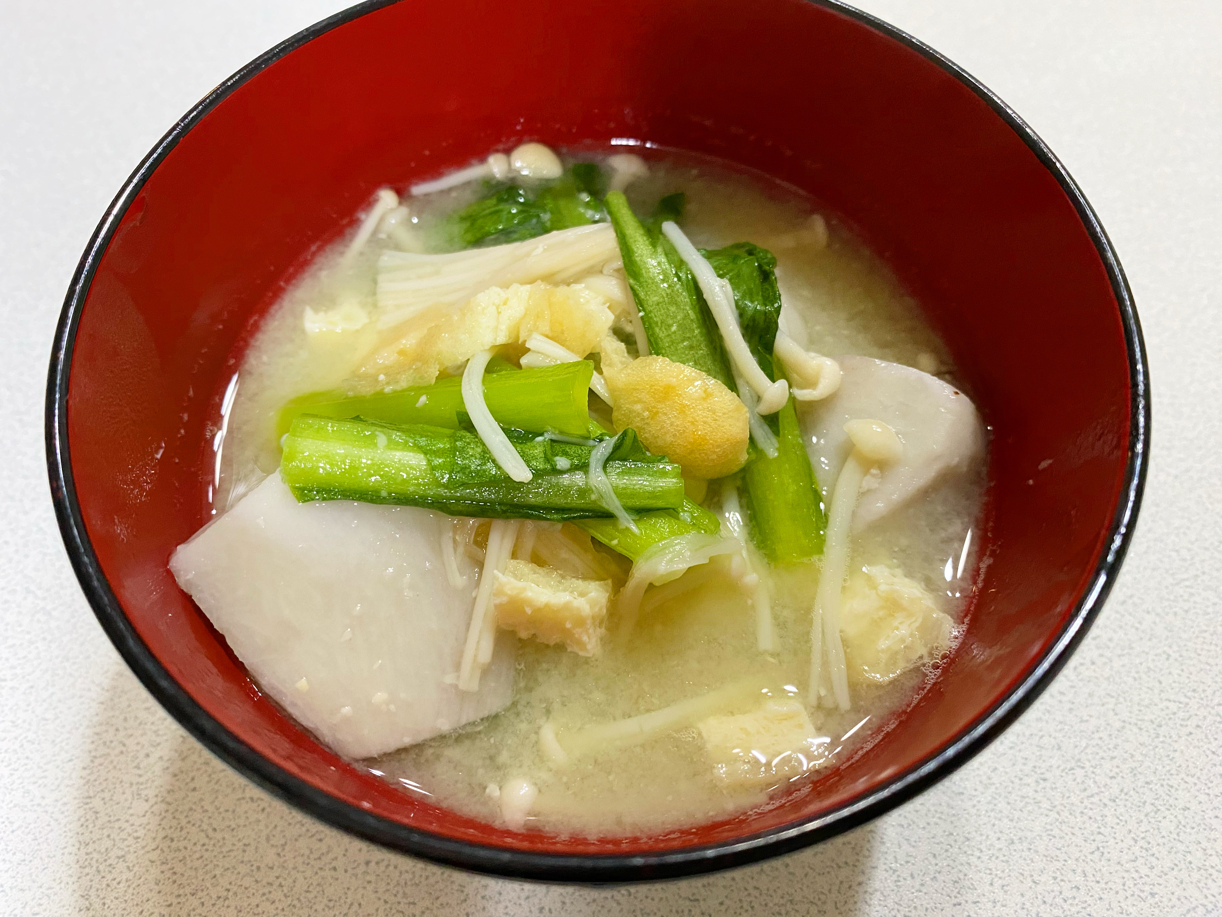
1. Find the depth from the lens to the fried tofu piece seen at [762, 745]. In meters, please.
around 0.117 meters
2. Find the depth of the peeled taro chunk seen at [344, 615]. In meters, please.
around 0.117 meters
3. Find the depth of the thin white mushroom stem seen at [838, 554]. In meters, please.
around 0.127 meters
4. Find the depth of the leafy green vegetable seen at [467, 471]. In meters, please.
around 0.117 meters
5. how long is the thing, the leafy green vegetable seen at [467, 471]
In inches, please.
around 1.8 inches
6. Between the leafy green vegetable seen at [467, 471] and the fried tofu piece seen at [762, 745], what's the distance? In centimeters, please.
around 4.5 centimeters
